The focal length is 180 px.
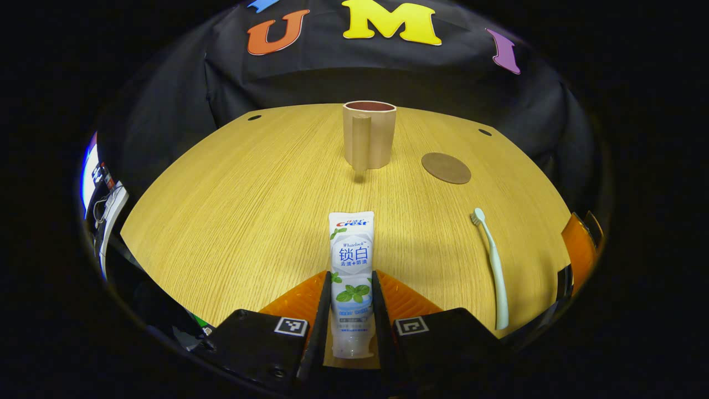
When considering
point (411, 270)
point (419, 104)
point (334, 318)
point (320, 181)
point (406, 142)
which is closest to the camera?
point (334, 318)

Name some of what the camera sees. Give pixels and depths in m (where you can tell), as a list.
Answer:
- round brown coaster [445, 168]: 0.289 m
- toothbrush [499, 287]
- toothpaste [351, 260]: 0.124 m
- tan cup [369, 134]: 0.224 m
- light wooden desktop [238, 199]: 0.228 m

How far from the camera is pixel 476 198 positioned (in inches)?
9.47

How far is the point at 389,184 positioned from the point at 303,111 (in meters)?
0.475

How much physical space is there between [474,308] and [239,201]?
347 millimetres

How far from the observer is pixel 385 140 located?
253 mm

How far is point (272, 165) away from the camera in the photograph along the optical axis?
0.946 feet

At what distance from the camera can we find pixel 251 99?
0.548m

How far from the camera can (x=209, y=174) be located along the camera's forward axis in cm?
27.4

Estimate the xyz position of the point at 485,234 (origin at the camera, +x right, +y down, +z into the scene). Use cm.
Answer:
(18.3, 4.9, 19.4)

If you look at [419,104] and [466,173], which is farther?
[419,104]

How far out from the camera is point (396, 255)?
0.587 ft

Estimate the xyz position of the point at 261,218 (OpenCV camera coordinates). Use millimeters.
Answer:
(-120, 23, 208)

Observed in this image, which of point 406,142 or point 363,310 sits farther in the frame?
point 406,142

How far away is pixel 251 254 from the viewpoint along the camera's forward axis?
0.561 feet

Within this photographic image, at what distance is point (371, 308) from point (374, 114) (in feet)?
0.823

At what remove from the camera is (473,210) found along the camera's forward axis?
0.222 meters

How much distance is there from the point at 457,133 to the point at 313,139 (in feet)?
1.345
